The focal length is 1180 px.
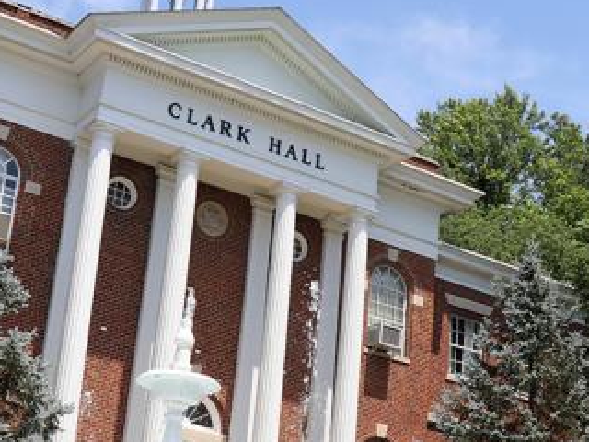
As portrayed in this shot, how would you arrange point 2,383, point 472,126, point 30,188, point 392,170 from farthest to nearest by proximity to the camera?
point 472,126
point 392,170
point 30,188
point 2,383

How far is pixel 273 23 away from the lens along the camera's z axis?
2524 cm

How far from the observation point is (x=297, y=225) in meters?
26.3

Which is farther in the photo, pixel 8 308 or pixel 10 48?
pixel 10 48

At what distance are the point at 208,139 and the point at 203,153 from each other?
0.38 meters

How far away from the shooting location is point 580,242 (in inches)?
1483

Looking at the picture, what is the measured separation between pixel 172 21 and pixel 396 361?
30.9 ft

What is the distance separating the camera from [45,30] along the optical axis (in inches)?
917

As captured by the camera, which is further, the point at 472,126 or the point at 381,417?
the point at 472,126

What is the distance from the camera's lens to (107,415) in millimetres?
22802

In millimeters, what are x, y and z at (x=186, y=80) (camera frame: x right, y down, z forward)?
(-2134, -2789, 23632)

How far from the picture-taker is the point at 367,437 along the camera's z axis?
26404 mm

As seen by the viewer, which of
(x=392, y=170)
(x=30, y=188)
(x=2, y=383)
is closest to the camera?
(x=2, y=383)

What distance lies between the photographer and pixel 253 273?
25166mm

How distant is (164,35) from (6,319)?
6.43 metres

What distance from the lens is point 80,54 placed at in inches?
917

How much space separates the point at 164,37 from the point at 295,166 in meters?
3.81

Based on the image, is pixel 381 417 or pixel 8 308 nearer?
pixel 8 308

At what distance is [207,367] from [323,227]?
173 inches

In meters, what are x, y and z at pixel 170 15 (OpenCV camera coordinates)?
(-2.47, -4.08, 23.75)

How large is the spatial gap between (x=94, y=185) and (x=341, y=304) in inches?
254

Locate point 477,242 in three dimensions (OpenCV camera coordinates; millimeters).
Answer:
(6298, 729, 40528)

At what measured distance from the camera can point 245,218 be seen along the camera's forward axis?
25594 millimetres
